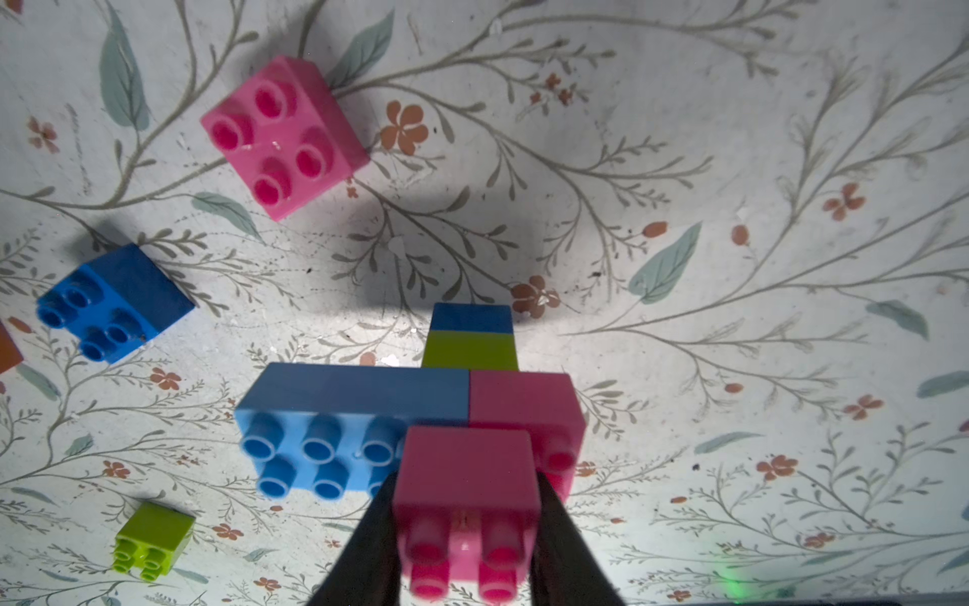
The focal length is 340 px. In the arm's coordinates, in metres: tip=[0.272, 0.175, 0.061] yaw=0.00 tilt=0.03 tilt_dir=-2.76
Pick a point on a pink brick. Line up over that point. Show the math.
Pink brick: at (468, 473)
Where the gripper would land: (472, 490)
Error right in the image ≈ -0.001 m
Error up in the image ≈ 0.019 m
Image right, in the arm's axes = (cos(yaw), sin(yaw)) = (cos(0.00), sin(0.00)) = (1.000, 0.000)
Image up, in the arm's axes = (-sin(yaw), cos(yaw)) = (0.000, 1.000)
Move = error right × image right + error up × image up = -0.001 × (1.000, 0.000) + 0.019 × (0.000, 1.000) = (-0.001, 0.019) m
Target = tip + move = (0.272, 0.175) + (-0.001, 0.019) = (0.271, 0.194) m
Distance to move = √((-0.001)² + 0.019²) = 0.019 m
Lined up to begin with (within 0.02 m)? 0.019 < 0.02, so yes
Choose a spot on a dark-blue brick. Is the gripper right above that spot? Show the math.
Dark-blue brick: at (112, 304)
Where the gripper would land: (472, 490)
Error right in the image ≈ -0.134 m
Error up in the image ≈ 0.029 m
Image right, in the arm's axes = (cos(yaw), sin(yaw)) = (cos(0.00), sin(0.00)) = (1.000, 0.000)
Image up, in the arm's axes = (-sin(yaw), cos(yaw)) = (0.000, 1.000)
Move = error right × image right + error up × image up = -0.134 × (1.000, 0.000) + 0.029 × (0.000, 1.000) = (-0.134, 0.029) m
Target = tip + move = (0.272, 0.175) + (-0.134, 0.029) = (0.138, 0.204) m
Distance to move = √((-0.134)² + 0.029²) = 0.137 m
Lined up (within 0.02 m)? 0.137 ≥ 0.02, so no
